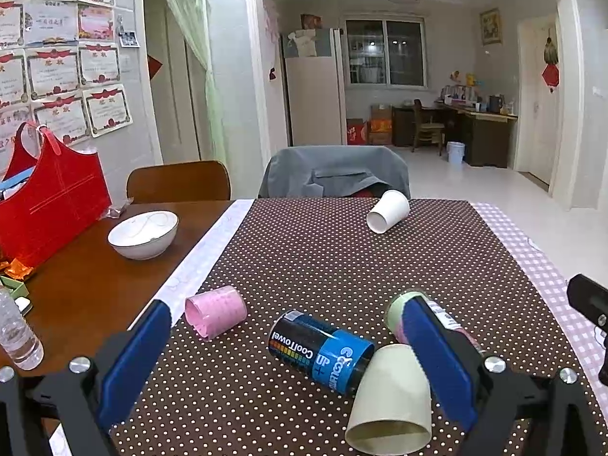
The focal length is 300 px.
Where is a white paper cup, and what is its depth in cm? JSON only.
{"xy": [388, 210], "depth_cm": 60.9}
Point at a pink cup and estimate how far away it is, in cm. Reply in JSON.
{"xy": [216, 313], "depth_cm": 37.8}
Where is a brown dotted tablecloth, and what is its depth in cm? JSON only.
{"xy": [283, 429], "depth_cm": 26.0}
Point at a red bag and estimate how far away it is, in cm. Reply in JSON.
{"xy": [47, 205], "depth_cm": 63.8}
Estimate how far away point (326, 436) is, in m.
0.247
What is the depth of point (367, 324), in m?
0.392
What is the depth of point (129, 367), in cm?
7.5
